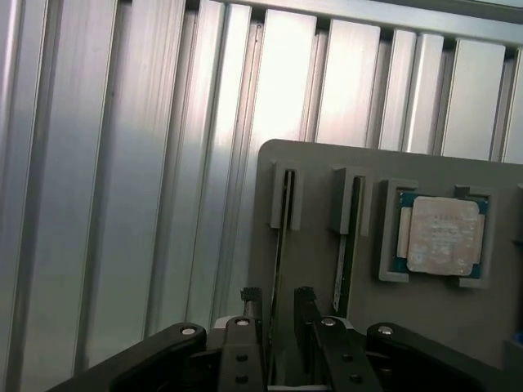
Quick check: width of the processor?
~49 mm

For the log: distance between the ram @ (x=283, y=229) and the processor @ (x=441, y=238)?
~90 mm

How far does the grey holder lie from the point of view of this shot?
~189 mm

